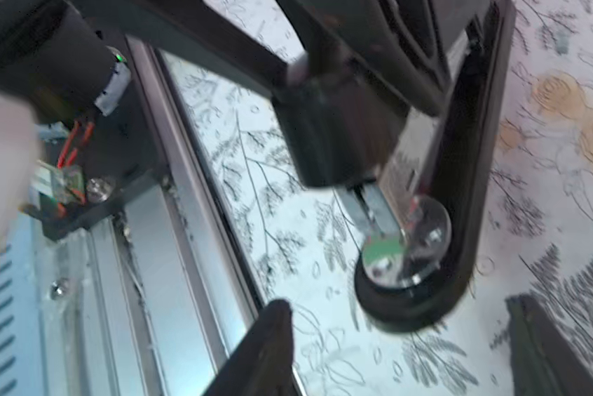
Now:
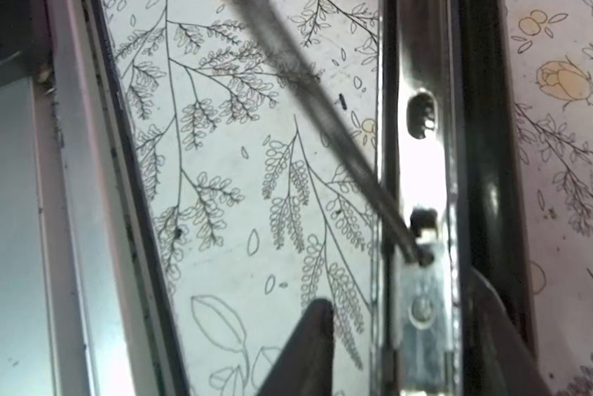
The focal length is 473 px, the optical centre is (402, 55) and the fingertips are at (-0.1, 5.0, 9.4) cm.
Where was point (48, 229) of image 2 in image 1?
[190, 279]
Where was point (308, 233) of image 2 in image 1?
[349, 259]
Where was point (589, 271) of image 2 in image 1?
[520, 257]
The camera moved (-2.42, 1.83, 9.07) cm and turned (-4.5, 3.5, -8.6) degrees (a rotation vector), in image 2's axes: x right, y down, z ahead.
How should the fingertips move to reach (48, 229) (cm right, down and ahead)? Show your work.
In image 1: (190, 279)
Lens distortion: small
With the camera's turn undone = (190, 279) rotated by (4.5, -3.5, 8.6) degrees = (133, 206)
Parallax in x = 133 - 48 = 85 px
Pixels from centre = 133 - 402 = -269 px
Depth = (focal length · move right - pixels from centre · move ahead) / parallax = (473 · (-2.42) - (-269) · 9.07) / 85 = (-1144.66 - (-2439.83)) / 85 = 1295.17 / 85 = 15.2 cm
Right of the camera ≈ -11.4 cm
Down from the camera ≈ 5.3 cm
From the fingertips = (right, down, depth) - fingertips = (-11.4, 5.3, 15.2) - (-0.1, 5.0, 9.4) = (-11.3, 0.3, 5.8) cm
Between the fingers? no
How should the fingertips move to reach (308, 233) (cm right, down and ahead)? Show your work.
In image 1: (349, 259)
Lens distortion: small, but non-square pixels can throw off triangulation
Estimated depth ≈ 14.3 cm
Right of the camera ≈ -2.8 cm
Down from the camera ≈ 5.1 cm
From the fingertips = (right, down, depth) - fingertips = (-2.8, 5.1, 14.3) - (-0.1, 5.0, 9.4) = (-2.7, 0.1, 4.9) cm
Between the fingers? no
